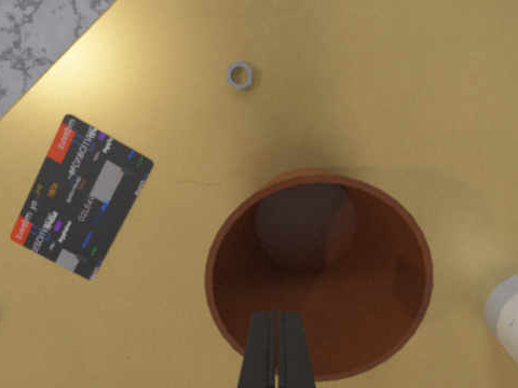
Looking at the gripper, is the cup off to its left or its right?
right

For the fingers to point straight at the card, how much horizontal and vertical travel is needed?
left by 11.2 cm; up by 1.0 cm

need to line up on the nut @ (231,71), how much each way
left by 2.3 cm; up by 7.9 cm

